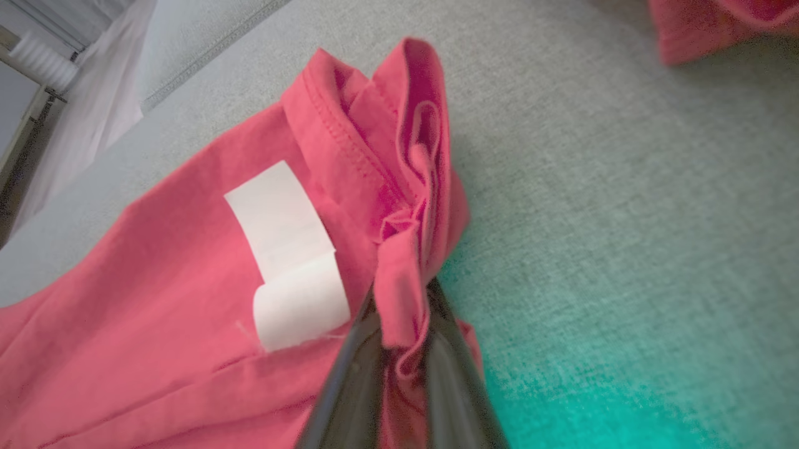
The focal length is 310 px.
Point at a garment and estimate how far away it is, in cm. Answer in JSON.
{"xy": [137, 365], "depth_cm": 11.1}
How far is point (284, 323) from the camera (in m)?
0.091
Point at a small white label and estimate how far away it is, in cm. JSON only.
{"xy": [301, 309], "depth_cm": 9.0}
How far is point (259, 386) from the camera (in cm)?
9.4
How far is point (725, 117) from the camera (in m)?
0.081
